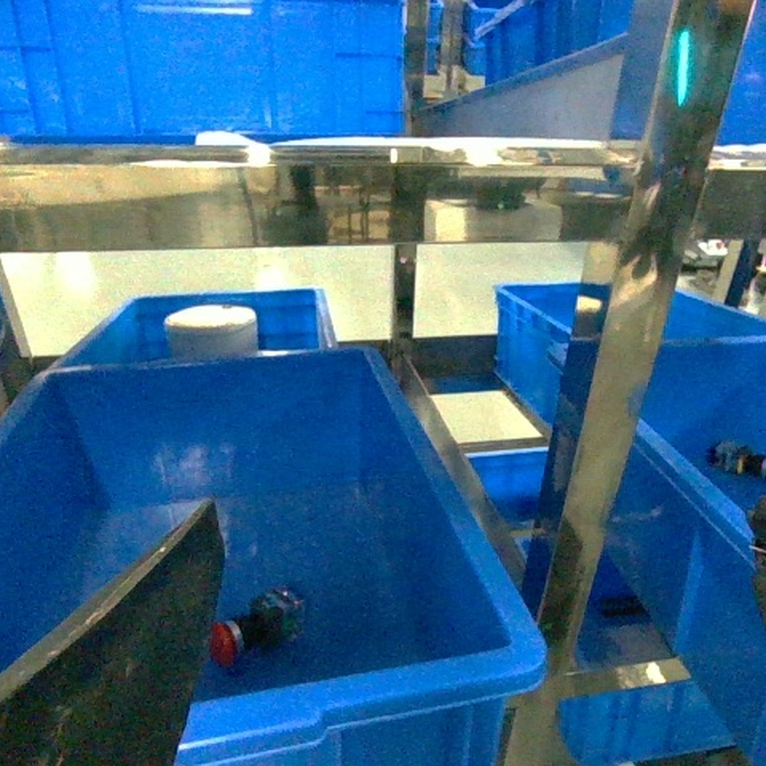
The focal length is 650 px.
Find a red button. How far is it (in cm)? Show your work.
Location: (254, 624)
Opposite edges: (247, 613), (268, 649)
Span in pixels = sqrt((268 - 247)^2 + (649 - 613)^2) = 42 px
Real span ≈ 3.5 cm
Depth = focal length * real span / span in pixels = 650 * 3.5 / 42 = 54.2 cm
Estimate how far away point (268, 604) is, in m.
0.55
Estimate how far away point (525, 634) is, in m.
0.33
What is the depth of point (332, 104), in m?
0.64
